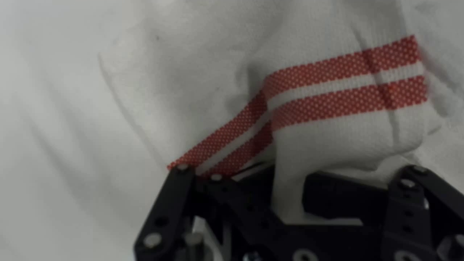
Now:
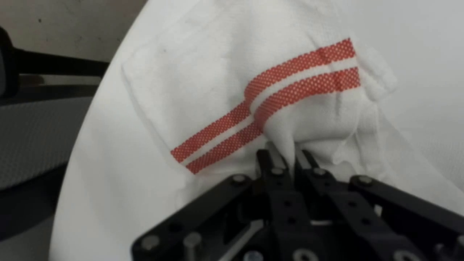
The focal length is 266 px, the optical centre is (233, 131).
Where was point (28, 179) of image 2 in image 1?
out of view
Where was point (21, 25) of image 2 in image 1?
out of view
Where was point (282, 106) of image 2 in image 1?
moved
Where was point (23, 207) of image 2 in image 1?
out of view
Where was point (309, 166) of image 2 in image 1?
on the gripper
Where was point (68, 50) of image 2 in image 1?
out of view
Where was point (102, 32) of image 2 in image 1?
out of view
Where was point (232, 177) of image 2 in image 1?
on the gripper
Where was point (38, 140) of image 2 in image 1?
out of view
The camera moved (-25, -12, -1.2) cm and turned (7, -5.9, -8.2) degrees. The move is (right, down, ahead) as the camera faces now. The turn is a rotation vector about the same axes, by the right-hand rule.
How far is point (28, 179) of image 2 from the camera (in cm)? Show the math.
Same point in image 1: out of view, so can't triangulate
Depth by eye: about 20.7 cm
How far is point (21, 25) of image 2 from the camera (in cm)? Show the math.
Same point in image 1: out of view, so can't triangulate
Depth by eye: about 108.5 cm
